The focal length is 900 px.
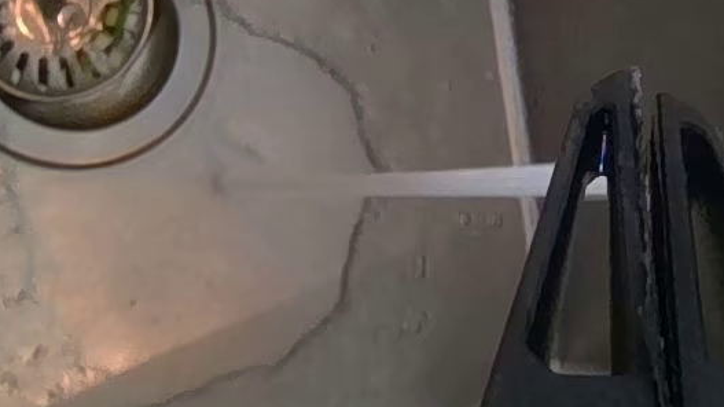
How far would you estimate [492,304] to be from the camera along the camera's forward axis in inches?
21.37

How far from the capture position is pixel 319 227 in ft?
1.517

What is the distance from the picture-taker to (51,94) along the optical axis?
15.97 inches

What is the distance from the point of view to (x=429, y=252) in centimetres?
50.9

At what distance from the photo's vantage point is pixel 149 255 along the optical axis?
0.412m

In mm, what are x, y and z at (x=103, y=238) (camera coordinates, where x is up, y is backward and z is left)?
(-14, -402, 104)

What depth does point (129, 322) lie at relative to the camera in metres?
0.410

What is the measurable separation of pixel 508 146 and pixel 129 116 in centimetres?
22.1

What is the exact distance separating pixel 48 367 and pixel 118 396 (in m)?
0.033

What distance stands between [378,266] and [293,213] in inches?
2.43

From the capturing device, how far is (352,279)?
47.8cm

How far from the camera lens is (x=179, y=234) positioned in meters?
0.420

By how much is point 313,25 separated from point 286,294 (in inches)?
5.22

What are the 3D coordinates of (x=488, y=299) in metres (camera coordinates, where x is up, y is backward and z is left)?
(-0.057, -0.540, -0.078)

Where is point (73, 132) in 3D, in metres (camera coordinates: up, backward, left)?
(0.031, -0.409, 0.118)

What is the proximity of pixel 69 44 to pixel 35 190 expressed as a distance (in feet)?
0.213

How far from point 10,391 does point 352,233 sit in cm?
16.8

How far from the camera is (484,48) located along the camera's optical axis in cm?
51.3
